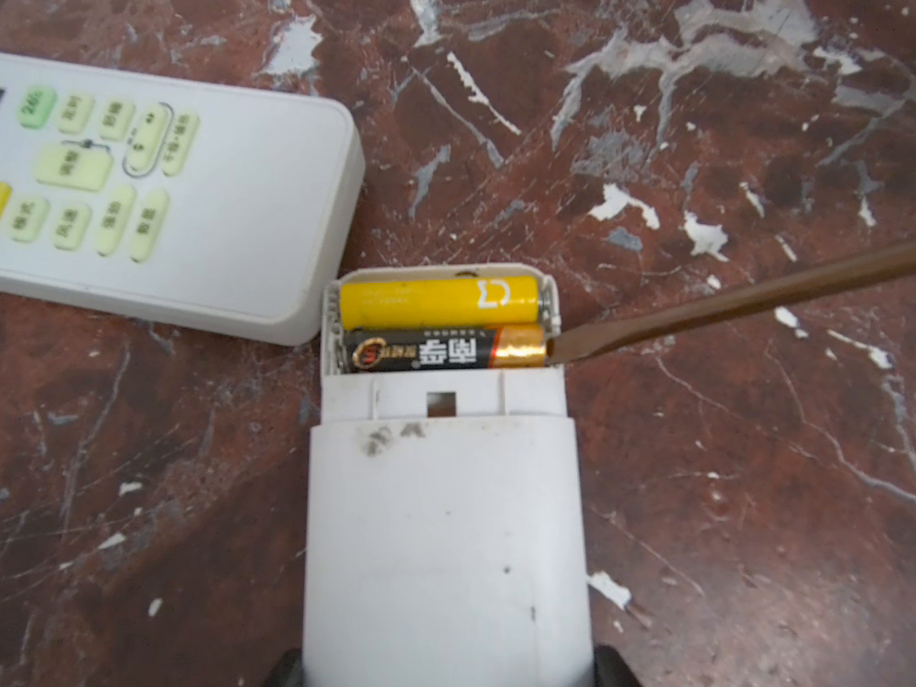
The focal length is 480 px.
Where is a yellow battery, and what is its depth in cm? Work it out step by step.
Position in the image: (439, 297)
Opposite edges: (339, 305), (542, 301)
Size in pixels = sqrt((542 - 339)**2 + (305 - 301)**2) = 203 px
Real size ~ 4.3 cm
Distance = focal length * real size / size in pixels = 480 * 4.3 / 203 = 10.2 cm
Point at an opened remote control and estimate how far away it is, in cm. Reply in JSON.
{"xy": [442, 533], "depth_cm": 8.7}
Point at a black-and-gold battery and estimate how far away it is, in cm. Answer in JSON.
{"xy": [442, 349], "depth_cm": 9.9}
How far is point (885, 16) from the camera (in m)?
0.14
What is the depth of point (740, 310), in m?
0.11
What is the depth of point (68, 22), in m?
0.14
